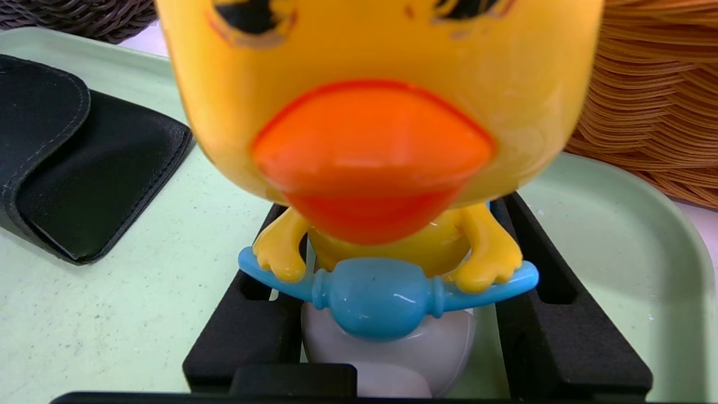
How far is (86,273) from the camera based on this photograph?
128 millimetres

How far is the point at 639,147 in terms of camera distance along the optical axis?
116 mm

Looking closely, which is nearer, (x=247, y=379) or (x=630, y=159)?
(x=247, y=379)

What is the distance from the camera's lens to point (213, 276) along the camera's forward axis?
12.3 centimetres

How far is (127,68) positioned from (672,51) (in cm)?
23.3

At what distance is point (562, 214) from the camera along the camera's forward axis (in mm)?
123

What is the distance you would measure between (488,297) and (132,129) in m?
0.151

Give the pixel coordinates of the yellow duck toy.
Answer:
(382, 112)

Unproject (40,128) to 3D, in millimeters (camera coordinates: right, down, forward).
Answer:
(-114, -28, 128)

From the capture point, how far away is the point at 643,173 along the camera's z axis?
12.5 centimetres

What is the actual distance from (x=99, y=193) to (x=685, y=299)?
0.196 m

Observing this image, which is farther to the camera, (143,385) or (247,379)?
(143,385)

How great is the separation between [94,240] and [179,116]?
7.2cm

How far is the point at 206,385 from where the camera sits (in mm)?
77

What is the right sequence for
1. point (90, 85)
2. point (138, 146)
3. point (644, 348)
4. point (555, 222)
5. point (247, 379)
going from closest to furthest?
point (247, 379)
point (644, 348)
point (555, 222)
point (138, 146)
point (90, 85)

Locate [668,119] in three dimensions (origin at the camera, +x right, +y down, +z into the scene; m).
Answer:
(0.085, -0.024, 0.100)

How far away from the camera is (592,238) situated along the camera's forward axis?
0.118m

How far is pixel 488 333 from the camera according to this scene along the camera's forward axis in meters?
0.105
